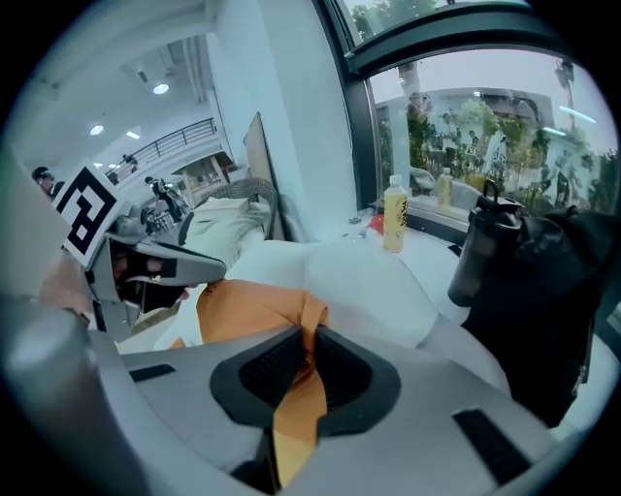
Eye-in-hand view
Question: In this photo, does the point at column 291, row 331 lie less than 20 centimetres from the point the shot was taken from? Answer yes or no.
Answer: Yes

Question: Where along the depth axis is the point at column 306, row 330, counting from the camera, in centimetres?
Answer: About 10.2 centimetres

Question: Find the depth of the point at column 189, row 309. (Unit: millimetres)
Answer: About 335 millimetres

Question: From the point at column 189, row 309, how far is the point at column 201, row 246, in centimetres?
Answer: About 21.4 centimetres

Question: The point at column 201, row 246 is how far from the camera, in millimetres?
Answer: About 438 millimetres

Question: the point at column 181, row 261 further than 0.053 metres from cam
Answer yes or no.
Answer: Yes

